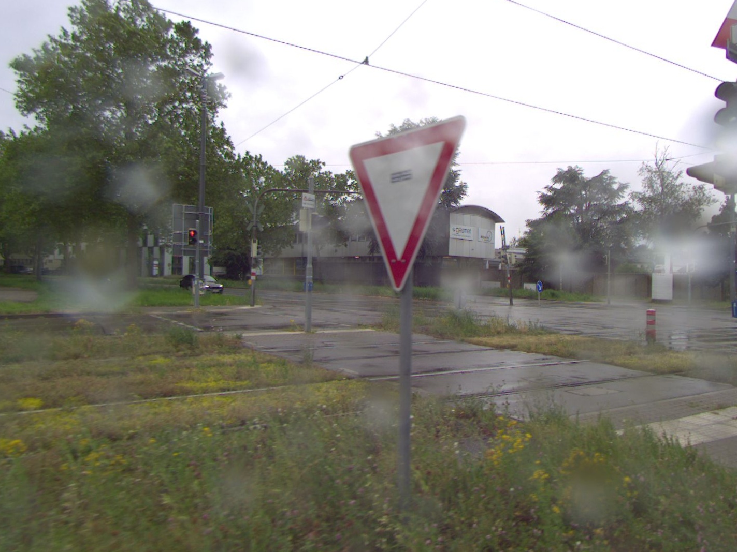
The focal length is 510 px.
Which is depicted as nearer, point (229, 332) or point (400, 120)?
point (400, 120)

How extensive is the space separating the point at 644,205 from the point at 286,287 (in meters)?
33.4

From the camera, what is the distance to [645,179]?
46.3 metres

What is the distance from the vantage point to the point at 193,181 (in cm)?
3184

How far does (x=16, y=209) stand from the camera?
3239 centimetres

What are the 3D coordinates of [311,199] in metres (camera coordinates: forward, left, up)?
(12.70, 1.40, 1.83)

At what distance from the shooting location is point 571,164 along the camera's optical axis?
246 feet

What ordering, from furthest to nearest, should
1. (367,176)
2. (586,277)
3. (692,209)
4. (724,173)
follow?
(586,277) > (692,209) > (724,173) > (367,176)

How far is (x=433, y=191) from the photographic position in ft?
7.03

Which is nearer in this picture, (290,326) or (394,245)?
(394,245)

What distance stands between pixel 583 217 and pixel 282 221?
136ft

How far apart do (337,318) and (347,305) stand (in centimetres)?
8

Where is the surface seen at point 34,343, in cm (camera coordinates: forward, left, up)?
(874, 551, -108)

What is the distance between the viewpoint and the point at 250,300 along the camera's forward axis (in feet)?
78.0

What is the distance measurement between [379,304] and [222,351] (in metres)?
6.86

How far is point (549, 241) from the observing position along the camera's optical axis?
47269 millimetres

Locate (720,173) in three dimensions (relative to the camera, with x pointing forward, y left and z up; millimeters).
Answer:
(5386, -3857, 1083)

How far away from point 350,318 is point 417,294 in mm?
345

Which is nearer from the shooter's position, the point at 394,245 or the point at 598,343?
the point at 394,245

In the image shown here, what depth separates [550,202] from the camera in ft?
248

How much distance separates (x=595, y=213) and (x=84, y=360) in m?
73.7

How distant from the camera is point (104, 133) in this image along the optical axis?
3186 cm

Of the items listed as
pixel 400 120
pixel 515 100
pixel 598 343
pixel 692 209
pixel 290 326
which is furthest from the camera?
pixel 692 209
